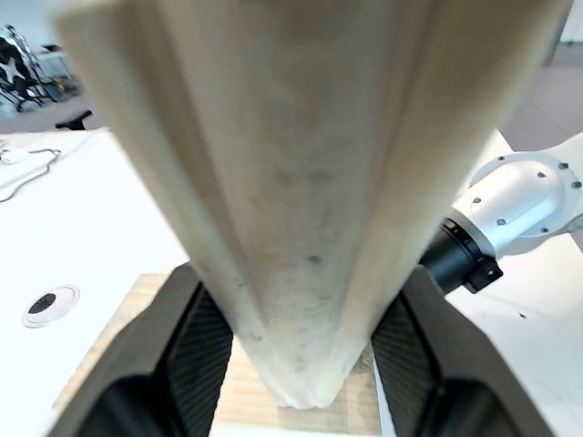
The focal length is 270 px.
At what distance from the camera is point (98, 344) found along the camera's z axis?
22.9 centimetres

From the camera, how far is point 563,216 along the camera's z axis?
167 mm

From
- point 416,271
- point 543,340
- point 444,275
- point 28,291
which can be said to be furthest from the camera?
point 28,291

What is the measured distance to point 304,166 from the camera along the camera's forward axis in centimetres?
4.1

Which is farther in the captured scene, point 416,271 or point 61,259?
point 61,259

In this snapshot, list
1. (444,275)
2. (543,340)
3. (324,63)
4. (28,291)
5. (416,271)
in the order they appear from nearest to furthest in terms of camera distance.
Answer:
(324,63) < (416,271) < (444,275) < (543,340) < (28,291)

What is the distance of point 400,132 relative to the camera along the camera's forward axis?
0.039m

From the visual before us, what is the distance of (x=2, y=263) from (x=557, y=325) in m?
0.548

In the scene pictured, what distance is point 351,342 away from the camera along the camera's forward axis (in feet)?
0.268

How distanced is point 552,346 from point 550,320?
0.083ft

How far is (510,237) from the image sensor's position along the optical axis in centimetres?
17.2

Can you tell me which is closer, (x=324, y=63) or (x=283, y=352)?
(x=324, y=63)

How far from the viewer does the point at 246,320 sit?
72mm

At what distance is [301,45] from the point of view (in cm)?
3.2

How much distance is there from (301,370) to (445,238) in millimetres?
131

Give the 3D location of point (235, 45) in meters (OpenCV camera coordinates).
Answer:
(-0.007, -0.023, 0.032)

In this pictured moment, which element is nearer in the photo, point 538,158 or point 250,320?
point 250,320

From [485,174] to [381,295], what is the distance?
18.0cm

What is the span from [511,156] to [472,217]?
59 mm

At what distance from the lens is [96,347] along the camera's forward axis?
22.8cm

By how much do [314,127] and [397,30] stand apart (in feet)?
0.046

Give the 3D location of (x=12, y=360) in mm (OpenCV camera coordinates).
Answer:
(-232, 100, 220)

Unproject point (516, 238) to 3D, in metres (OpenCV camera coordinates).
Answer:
(0.137, 0.000, 0.174)
